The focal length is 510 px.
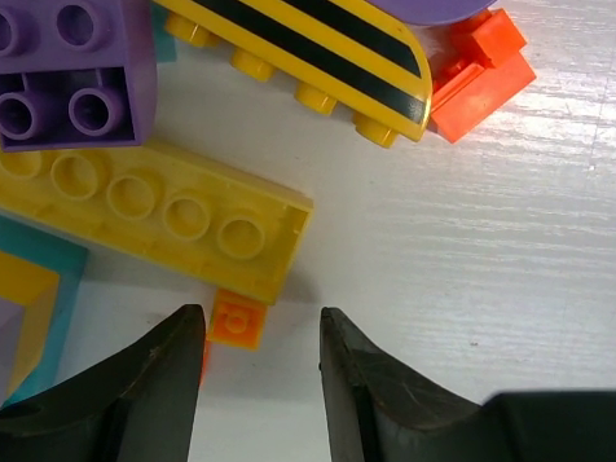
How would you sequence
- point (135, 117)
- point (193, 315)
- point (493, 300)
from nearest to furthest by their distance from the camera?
point (135, 117) < point (193, 315) < point (493, 300)

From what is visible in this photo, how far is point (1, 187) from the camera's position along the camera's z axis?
0.447ft

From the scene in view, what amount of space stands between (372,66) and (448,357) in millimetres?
99

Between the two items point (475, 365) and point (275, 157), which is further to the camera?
point (475, 365)

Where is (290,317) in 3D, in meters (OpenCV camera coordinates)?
(-0.006, 0.028, 0.160)

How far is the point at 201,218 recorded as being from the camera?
0.459 feet

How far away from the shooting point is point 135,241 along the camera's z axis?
0.142m

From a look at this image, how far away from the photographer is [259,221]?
0.137 metres

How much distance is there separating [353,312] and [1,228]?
0.109m

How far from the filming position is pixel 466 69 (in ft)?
0.398

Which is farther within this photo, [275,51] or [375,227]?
[375,227]

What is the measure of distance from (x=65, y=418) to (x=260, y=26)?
81mm

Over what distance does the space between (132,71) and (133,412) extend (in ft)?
0.215

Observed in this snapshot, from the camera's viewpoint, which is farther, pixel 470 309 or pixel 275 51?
pixel 470 309

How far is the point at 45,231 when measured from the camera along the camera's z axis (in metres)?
0.151

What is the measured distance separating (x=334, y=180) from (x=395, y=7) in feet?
0.174

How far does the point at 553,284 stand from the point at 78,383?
134 mm

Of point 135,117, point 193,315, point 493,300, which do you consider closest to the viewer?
point 135,117

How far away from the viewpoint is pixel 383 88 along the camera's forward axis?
0.354 ft

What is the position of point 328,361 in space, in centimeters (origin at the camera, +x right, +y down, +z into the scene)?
(0.5, 3.0, 11.6)

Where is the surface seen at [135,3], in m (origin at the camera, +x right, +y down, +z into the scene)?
(-0.035, -0.046, 0.103)

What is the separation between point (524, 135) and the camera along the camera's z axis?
140 mm

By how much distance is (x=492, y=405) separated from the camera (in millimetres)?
36
